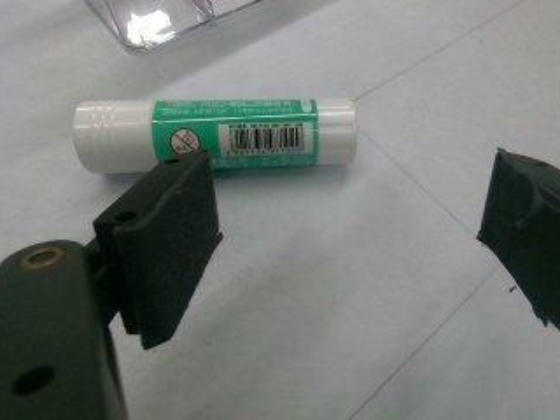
To grasp the green-and-white glue stick, what opening width is needed? 0.024 m.
What would a ruler say the green-and-white glue stick is, lengthwise? 0.096 m.
Please tell me the depth of the green-and-white glue stick as seen from the camera. 0.134 m.
